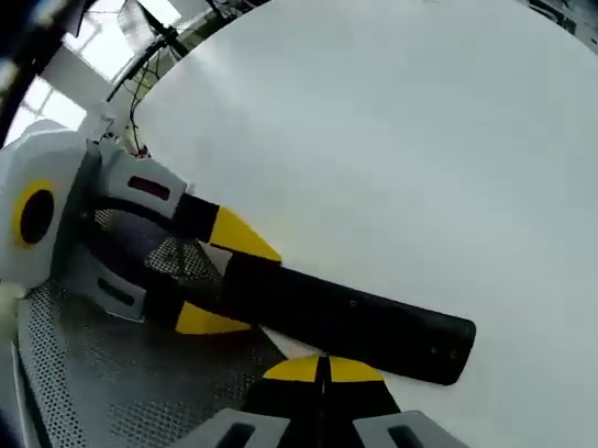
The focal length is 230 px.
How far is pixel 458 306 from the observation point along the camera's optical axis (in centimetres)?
11.0

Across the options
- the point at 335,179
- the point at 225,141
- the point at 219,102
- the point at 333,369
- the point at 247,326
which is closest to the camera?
the point at 333,369

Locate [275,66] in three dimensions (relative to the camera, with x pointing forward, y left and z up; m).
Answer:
(0.290, 0.041, 0.239)

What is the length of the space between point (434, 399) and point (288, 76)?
0.362 metres

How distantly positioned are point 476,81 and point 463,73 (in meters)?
0.020

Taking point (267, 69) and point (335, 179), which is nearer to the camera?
point (335, 179)

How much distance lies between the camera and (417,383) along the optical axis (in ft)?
0.333

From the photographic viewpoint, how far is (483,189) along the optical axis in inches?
5.10

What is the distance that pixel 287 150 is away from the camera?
0.206 meters

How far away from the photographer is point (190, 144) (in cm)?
28.3

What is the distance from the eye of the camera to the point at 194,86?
0.384m

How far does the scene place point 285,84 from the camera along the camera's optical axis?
0.257 metres

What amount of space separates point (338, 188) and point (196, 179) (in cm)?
16.5

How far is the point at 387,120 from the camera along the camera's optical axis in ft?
0.594

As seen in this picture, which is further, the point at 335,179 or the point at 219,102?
the point at 219,102

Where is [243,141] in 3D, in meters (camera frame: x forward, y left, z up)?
(0.237, 0.061, 0.091)

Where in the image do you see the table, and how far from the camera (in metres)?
[429,148], 0.157 metres

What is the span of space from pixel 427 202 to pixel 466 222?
0.032m

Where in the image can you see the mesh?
(110,400)
